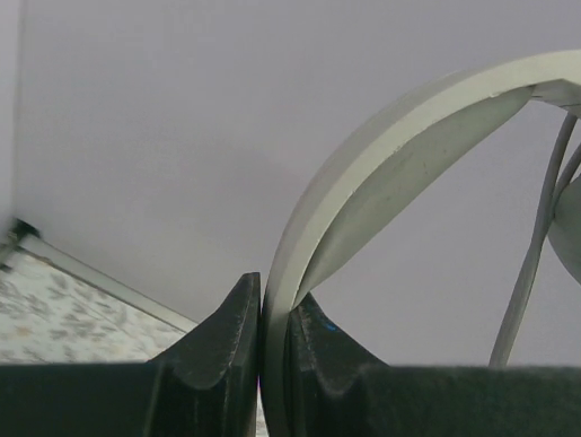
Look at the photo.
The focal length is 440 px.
more remote of the surface at (372, 410) and the surface at (15, 127) = surface at (15, 127)
more remote of the surface at (318, 320) and the surface at (323, 364) = surface at (318, 320)
more remote of the surface at (419, 164) and the surface at (521, 223) = surface at (521, 223)
the surface at (384, 210) range from camera (inches) = 5.0
